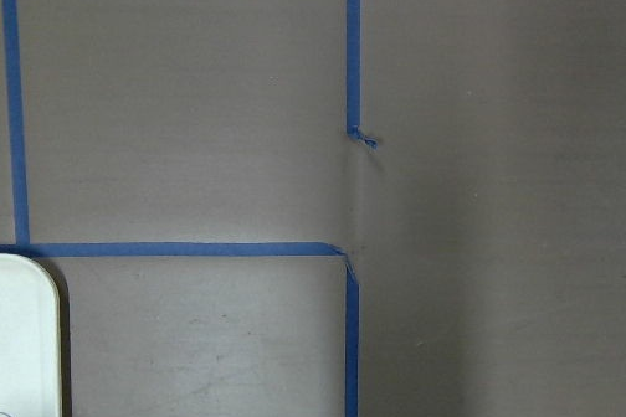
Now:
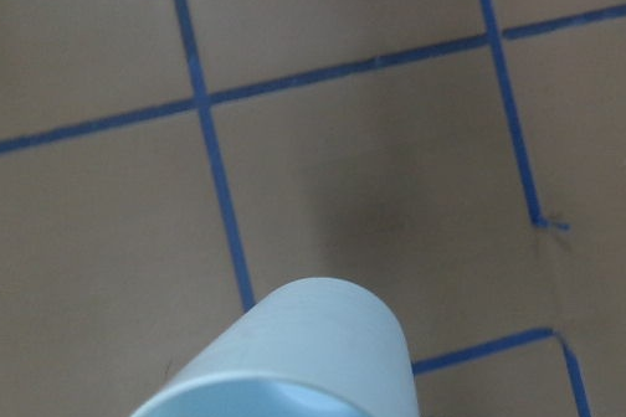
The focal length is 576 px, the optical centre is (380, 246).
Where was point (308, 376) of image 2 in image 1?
moved
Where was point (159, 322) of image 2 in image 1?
out of view
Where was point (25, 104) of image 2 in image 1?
out of view
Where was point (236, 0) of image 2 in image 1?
out of view
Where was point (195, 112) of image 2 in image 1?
out of view
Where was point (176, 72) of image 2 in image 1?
out of view
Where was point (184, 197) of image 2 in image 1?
out of view
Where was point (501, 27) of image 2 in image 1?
out of view
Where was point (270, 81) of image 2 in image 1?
out of view
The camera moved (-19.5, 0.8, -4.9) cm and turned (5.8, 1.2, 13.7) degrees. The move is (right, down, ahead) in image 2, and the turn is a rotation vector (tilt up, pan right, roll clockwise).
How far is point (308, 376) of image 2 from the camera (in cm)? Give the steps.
Match in image 1: it moved, so can't triangulate
Estimated depth ≈ 11.8 cm
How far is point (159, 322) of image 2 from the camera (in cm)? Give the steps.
Match in image 1: out of view, so can't triangulate
Estimated depth ≈ 44.8 cm
